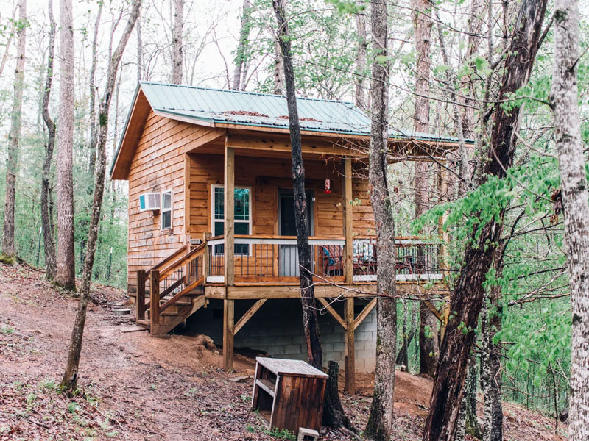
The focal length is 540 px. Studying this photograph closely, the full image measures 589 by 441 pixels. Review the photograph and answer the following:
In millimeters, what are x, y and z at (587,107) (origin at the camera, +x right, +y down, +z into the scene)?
(10568, -4081, 19594)

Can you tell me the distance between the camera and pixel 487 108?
7.34 meters

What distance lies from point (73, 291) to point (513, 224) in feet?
43.9

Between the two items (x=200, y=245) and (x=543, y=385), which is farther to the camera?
(x=543, y=385)

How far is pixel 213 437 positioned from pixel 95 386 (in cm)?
195

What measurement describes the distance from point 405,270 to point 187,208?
5.40 metres

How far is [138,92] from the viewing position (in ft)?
48.5

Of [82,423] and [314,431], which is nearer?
[82,423]

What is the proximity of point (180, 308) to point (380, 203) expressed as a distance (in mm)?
5337

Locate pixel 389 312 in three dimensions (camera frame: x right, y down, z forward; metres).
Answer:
(1.58, 1.53, 8.98)

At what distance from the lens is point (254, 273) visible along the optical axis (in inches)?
496

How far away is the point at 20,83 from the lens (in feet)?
64.2

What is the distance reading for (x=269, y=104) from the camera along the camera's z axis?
1516 cm

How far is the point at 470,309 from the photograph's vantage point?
259 inches

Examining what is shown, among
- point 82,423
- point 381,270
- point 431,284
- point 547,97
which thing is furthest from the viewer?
point 381,270

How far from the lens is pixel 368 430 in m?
8.73

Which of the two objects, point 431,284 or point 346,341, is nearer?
point 431,284

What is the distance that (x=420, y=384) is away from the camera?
13.5 metres

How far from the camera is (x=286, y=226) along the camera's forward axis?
14.2m

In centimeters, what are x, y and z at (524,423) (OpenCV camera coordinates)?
(596, 528, 1406)

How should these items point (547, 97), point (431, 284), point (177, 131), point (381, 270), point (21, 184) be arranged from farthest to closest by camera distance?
point (21, 184)
point (177, 131)
point (381, 270)
point (431, 284)
point (547, 97)

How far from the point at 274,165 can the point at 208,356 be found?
5.13 meters

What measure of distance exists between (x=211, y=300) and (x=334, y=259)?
306cm
